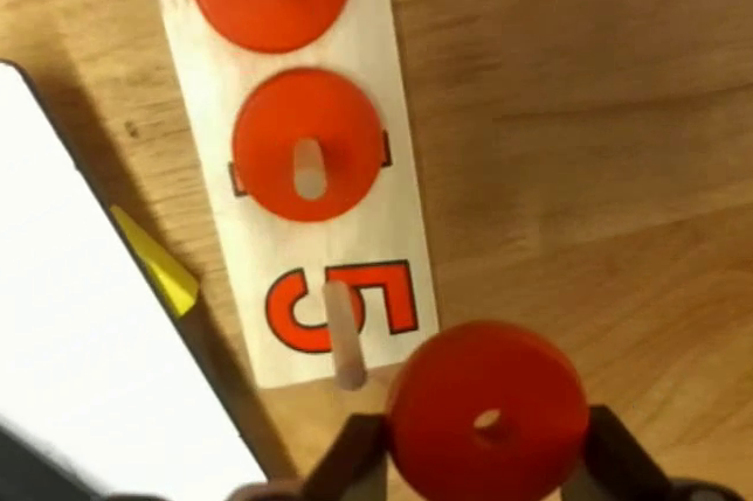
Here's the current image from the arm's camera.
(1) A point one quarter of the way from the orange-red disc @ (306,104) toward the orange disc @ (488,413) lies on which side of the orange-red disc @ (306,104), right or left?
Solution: Right
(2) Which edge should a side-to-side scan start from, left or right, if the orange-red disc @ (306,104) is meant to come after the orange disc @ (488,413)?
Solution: Right
